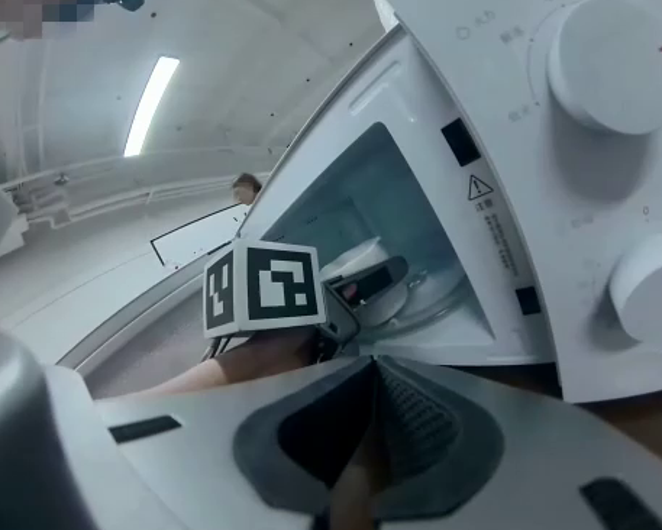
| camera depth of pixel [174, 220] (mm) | 3320 |
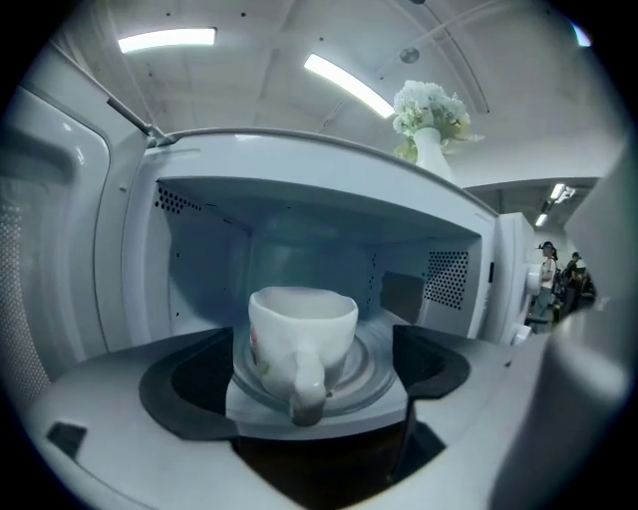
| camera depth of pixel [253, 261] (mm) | 331 |
